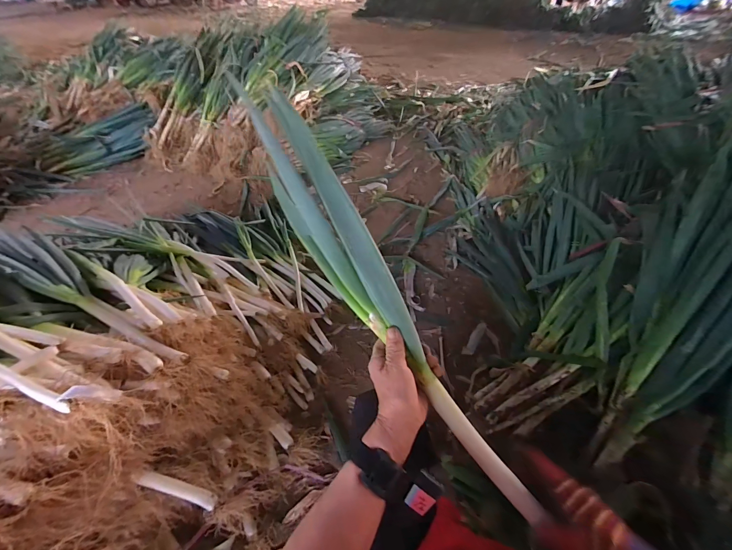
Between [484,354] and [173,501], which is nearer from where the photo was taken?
[173,501]

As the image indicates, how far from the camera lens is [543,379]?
29.16 inches

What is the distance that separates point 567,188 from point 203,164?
5.880 ft

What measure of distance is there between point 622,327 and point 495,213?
0.667 m

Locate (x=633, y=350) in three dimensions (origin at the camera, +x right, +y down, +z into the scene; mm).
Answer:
(583, 164, 684)

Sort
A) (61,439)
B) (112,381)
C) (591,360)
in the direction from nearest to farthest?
1. (61,439)
2. (112,381)
3. (591,360)

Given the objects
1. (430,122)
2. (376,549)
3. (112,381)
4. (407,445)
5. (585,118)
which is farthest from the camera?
(430,122)

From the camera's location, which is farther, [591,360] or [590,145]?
[590,145]

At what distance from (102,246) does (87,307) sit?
41.4 centimetres

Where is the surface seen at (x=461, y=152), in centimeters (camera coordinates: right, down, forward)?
(50.9, -64.8, 167.1)

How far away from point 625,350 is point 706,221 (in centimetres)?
29.7

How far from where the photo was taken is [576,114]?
1.097 m

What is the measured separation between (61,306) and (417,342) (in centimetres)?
83.0

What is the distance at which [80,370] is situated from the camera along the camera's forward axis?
0.554 m

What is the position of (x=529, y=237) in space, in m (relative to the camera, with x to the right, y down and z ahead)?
(0.576, -0.132, 1.105)

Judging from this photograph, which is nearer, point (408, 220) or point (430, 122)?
point (408, 220)

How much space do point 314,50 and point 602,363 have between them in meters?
2.043

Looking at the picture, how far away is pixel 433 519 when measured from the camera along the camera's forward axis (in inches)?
17.30

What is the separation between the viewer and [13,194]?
1747mm

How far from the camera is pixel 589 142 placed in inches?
40.38

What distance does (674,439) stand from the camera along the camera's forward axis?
26.48 inches

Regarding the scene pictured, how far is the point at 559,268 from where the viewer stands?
0.909 m

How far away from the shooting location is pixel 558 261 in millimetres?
931
